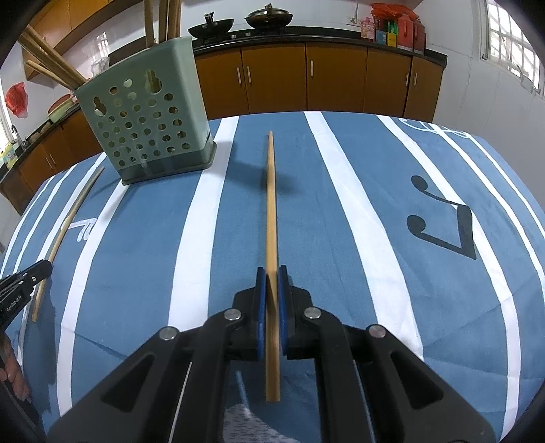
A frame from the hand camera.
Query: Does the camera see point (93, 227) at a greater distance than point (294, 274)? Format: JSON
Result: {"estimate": true}
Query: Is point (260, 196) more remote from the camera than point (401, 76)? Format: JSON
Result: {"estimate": false}
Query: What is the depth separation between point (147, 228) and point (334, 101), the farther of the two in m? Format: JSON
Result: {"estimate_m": 1.036}
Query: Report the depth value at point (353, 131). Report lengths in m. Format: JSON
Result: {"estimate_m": 0.262}
